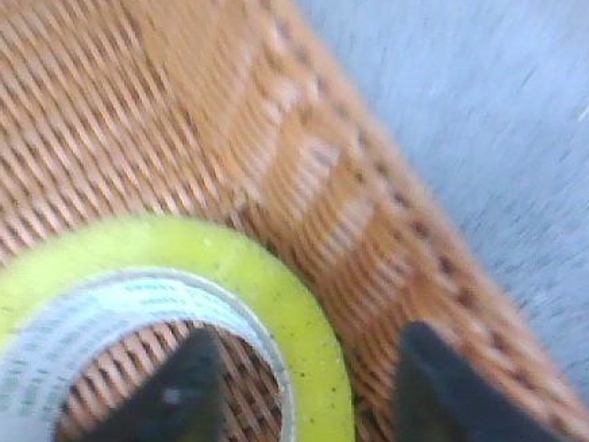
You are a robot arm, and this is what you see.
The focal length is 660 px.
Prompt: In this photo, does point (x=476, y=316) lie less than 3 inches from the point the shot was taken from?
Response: no

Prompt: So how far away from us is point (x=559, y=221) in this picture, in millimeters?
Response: Seen from the camera, point (x=559, y=221) lies at a depth of 251 millimeters.

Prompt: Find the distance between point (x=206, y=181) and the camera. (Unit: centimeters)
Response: Looking through the camera, point (x=206, y=181) is about 24.8 centimeters away.

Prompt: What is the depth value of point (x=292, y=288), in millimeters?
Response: Point (x=292, y=288) sits 179 millimeters from the camera.

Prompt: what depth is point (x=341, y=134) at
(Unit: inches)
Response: Relative to the camera, point (x=341, y=134) sits at a depth of 7.8 inches.

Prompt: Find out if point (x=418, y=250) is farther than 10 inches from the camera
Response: no

